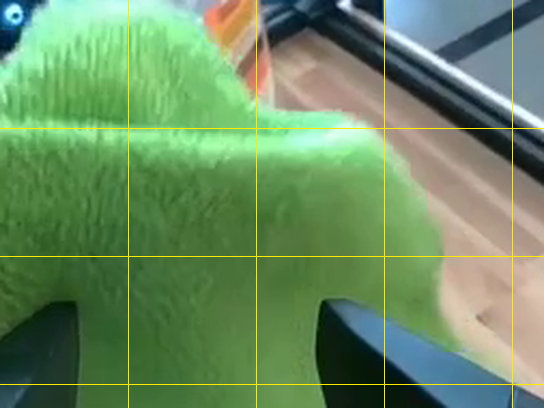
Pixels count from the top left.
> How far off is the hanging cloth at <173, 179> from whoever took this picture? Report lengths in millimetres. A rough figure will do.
100 millimeters
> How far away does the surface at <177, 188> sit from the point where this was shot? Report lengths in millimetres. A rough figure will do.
101 millimeters
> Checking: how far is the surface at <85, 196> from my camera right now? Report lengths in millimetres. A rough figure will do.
96 millimeters
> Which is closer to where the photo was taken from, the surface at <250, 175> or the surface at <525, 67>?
the surface at <250, 175>
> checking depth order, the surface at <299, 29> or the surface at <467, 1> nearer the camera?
the surface at <299, 29>
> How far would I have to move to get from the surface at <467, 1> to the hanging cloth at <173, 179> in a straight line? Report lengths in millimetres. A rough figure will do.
2016 millimeters
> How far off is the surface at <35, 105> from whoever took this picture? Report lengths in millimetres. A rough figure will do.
96 millimeters
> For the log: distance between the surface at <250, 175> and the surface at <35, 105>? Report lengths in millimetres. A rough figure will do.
33 millimeters
